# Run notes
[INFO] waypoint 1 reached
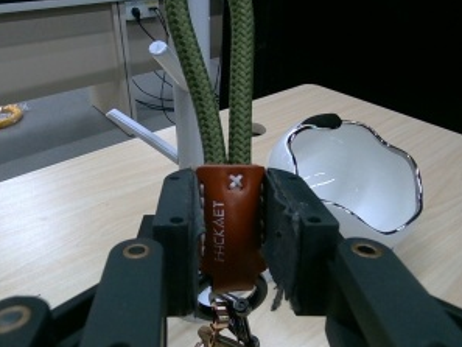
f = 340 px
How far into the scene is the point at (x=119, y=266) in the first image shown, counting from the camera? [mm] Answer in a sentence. From where the picture was taken, the point at (x=119, y=266) in the first image shown is about 63 millimeters away.
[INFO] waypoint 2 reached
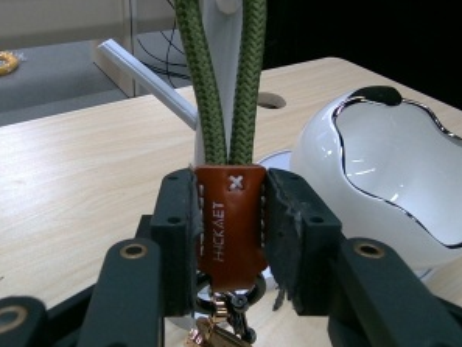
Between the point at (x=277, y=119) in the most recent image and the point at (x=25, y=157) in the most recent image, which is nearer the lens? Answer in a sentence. Of the point at (x=277, y=119) in the most recent image and the point at (x=25, y=157) in the most recent image, the one nearer the lens is the point at (x=25, y=157) in the most recent image.
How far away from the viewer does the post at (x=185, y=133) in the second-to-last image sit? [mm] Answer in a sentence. In camera coordinates, the post at (x=185, y=133) in the second-to-last image has a depth of 187 millimeters.
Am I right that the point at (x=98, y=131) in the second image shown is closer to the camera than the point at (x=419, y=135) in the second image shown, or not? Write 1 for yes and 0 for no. 0
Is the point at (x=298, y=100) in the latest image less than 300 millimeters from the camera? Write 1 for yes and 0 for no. 0
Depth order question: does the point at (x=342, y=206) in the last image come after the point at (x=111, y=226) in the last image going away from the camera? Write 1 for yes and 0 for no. 0
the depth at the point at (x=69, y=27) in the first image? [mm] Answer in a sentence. The z-distance from the camera to the point at (x=69, y=27) in the first image is 1301 millimeters.
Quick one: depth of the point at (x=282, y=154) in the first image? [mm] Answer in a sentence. In camera coordinates, the point at (x=282, y=154) in the first image has a depth of 287 millimeters.
